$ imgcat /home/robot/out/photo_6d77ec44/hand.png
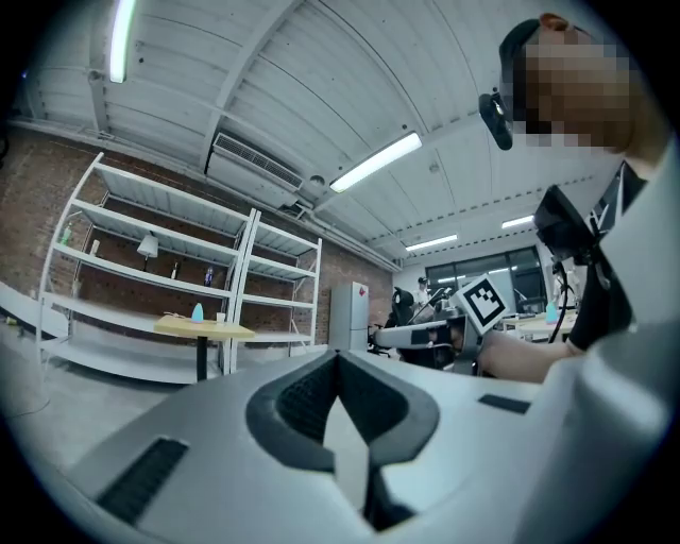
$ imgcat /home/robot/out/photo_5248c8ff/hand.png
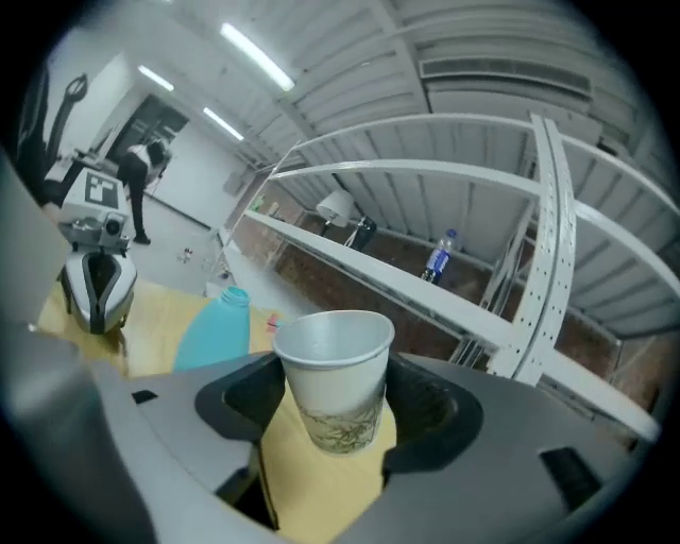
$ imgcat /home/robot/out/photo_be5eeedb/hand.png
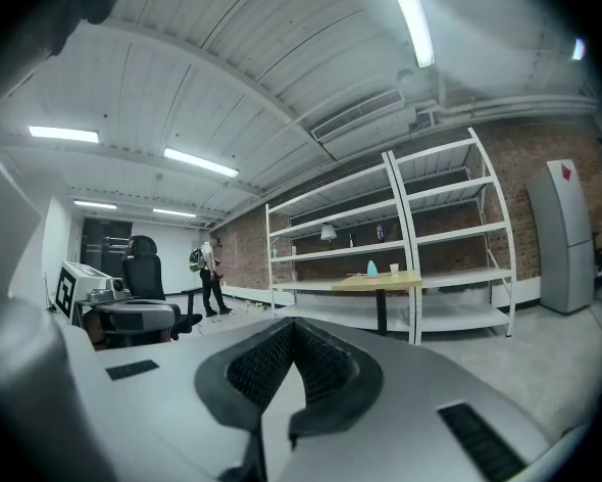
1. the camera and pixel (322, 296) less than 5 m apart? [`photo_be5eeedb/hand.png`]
yep
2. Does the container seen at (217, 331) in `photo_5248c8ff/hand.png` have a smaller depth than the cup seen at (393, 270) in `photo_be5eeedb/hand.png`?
yep
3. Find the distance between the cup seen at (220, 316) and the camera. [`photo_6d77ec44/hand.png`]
about 1.04 m
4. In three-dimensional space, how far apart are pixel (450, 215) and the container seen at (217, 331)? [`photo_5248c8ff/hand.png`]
about 0.86 m
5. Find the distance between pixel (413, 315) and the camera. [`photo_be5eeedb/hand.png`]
about 1.19 m
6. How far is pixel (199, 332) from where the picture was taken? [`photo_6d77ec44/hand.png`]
about 0.67 m
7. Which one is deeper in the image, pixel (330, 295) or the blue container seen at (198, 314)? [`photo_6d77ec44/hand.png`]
pixel (330, 295)
